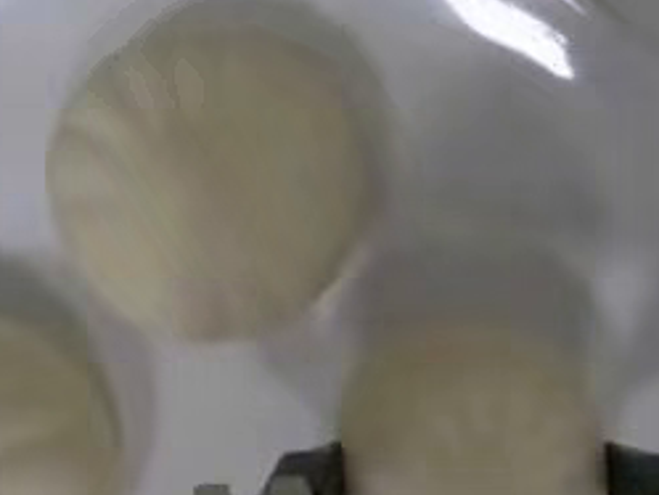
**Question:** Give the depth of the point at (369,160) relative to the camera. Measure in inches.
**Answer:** 9.3 inches

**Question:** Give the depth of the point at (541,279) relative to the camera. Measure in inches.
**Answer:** 9.5 inches

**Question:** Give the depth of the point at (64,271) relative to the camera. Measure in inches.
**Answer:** 9.6 inches

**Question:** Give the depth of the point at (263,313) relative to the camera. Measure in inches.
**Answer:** 8.7 inches

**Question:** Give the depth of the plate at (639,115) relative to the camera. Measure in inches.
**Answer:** 9.0 inches

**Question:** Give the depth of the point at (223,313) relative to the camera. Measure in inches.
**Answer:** 8.7 inches

